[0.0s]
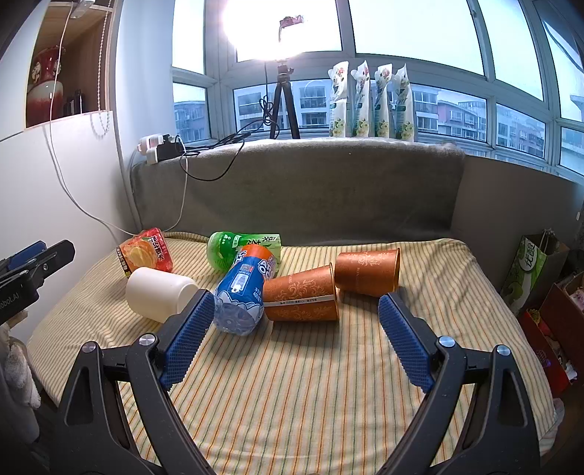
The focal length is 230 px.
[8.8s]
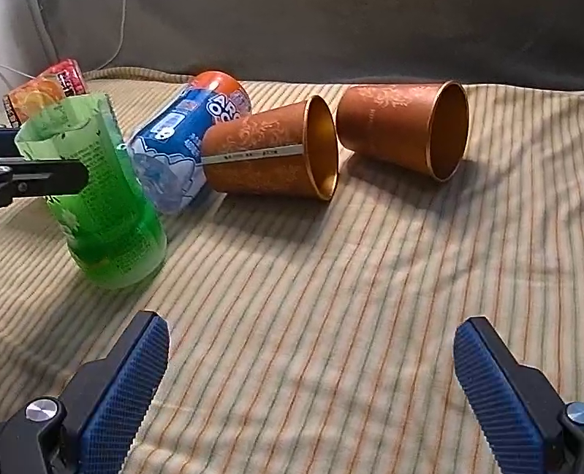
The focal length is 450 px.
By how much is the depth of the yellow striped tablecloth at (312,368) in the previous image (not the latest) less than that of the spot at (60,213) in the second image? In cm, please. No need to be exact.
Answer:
3
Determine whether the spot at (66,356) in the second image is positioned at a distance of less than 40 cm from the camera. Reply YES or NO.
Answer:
YES
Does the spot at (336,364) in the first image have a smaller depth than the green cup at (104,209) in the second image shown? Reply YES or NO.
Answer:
YES
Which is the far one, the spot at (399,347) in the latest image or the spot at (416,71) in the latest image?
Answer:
spot at (416,71) in the latest image
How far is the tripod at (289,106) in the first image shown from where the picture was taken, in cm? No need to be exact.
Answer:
48
